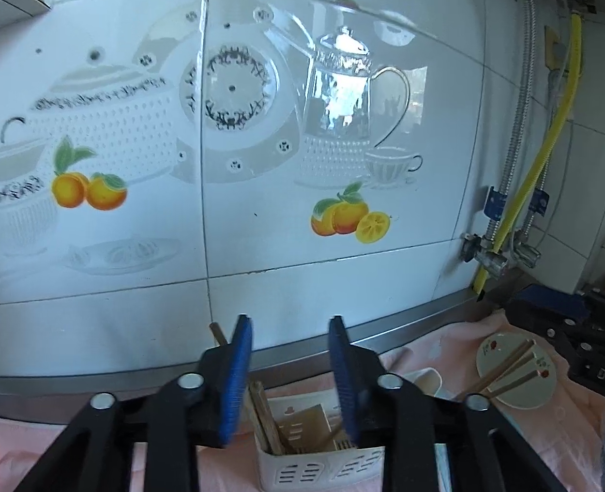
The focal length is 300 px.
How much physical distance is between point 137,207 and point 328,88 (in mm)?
184

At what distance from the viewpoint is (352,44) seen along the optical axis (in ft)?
0.70

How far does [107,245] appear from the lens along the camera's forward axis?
0.21 meters

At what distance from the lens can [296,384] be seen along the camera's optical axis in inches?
13.52

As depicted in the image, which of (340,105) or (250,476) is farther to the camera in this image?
(250,476)

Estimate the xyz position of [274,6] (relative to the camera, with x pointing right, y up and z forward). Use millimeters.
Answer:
(-19, 185, 175)

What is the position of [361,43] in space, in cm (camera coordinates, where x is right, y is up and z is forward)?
(5.4, 17.9, 21.6)

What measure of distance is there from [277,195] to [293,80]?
0.10 metres

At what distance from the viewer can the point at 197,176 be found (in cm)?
21.7

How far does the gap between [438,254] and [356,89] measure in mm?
263

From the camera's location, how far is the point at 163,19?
0.15 meters

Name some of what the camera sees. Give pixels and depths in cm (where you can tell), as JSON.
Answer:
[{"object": "tiled wall", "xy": [238, 251], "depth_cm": 26.3}, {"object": "pink cloth", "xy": [18, 453]}, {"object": "white holder", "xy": [316, 462], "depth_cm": 20.8}, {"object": "small plate", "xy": [529, 396]}]

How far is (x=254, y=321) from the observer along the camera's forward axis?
310mm

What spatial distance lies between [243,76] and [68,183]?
15.7 centimetres

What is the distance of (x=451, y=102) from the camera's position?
11.19 inches

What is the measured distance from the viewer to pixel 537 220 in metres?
0.51

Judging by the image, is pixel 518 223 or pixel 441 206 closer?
pixel 441 206

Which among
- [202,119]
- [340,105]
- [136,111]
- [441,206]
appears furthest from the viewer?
[441,206]
